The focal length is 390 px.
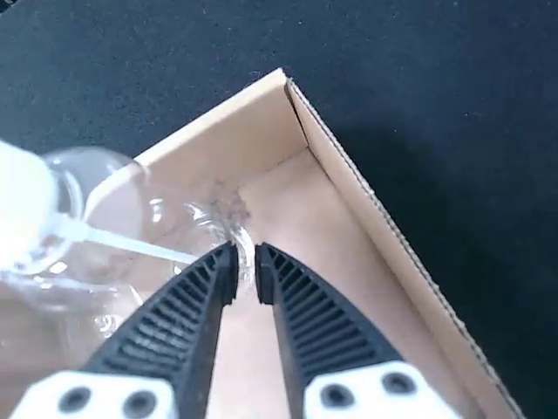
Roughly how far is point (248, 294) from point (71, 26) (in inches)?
7.15

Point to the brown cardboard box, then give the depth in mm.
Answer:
(367,204), 118 mm

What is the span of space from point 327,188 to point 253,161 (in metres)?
0.032

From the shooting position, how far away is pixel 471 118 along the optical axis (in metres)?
0.154

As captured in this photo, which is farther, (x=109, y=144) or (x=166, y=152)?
(x=109, y=144)

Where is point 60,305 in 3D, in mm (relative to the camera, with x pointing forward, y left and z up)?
(168, 90, -43)

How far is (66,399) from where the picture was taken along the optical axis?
0.235 feet

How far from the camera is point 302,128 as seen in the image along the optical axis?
153 millimetres

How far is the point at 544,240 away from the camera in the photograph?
0.454 feet

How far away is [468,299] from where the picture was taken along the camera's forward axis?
14.1cm

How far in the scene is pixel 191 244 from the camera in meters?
0.161

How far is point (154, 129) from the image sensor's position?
7.63 inches

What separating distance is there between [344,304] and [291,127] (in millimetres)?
75

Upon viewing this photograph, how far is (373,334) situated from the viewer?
0.090 metres

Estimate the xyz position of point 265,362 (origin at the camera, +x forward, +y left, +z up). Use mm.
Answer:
(153, 3, -61)

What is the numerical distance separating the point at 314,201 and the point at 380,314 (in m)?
0.050
